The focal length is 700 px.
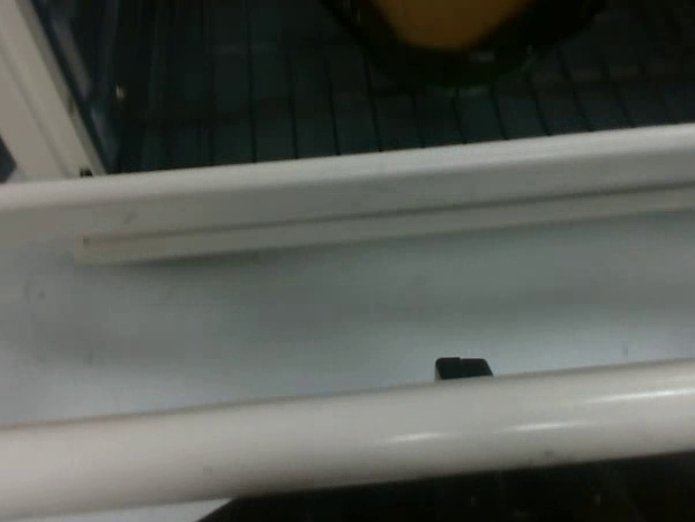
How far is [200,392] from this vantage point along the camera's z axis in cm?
35.4

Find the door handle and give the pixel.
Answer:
(351,434)

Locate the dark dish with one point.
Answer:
(466, 54)

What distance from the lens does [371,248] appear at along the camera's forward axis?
0.397 metres

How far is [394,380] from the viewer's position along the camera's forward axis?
352 mm

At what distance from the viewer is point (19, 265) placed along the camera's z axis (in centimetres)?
40.0
